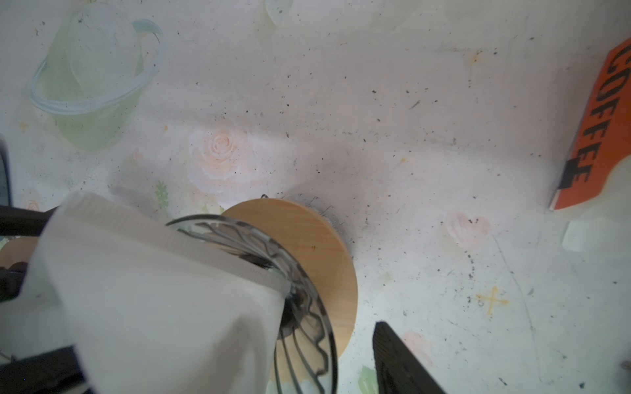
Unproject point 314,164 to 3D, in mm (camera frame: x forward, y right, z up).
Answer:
(246, 5, 46)

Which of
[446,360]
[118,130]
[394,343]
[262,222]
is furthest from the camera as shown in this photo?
[118,130]

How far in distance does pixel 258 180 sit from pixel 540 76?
282 mm

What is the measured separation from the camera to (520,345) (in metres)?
0.207

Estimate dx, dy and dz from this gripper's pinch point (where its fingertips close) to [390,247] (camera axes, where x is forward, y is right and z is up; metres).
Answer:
(0.136, 0.085, 0.013)

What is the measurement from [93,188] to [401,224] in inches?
17.24

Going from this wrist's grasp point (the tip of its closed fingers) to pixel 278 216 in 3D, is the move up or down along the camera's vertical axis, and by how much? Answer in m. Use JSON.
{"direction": "up", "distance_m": 0.046}

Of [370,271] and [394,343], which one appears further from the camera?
[370,271]

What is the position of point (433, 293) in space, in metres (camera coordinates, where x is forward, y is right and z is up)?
(0.223, 0.125, -0.080)

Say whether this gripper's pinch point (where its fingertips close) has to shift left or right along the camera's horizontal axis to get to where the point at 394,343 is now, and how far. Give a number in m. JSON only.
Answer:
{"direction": "right", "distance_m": 0.031}

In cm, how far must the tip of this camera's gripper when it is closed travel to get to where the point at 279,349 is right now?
5.9

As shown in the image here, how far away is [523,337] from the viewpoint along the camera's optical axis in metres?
0.205

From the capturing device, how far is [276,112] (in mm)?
255

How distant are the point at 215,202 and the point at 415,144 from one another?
24.1cm

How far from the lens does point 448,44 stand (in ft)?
0.680

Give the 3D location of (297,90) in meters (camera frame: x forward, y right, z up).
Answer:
(0.247, -0.013, 0.123)

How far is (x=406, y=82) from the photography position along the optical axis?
21.8 cm

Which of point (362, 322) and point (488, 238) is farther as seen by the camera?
point (362, 322)

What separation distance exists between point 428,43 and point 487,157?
116mm

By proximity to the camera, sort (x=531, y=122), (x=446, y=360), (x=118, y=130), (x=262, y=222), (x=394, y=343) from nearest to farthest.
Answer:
(x=394, y=343), (x=262, y=222), (x=531, y=122), (x=446, y=360), (x=118, y=130)

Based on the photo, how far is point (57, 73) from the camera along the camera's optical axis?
13.41 inches

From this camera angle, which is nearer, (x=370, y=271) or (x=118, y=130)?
(x=370, y=271)

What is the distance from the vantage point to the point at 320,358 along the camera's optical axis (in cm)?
9.3

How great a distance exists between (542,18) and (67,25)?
584 mm

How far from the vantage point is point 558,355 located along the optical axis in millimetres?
199

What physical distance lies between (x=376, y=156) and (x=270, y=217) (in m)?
0.138

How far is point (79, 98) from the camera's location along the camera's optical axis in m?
0.332
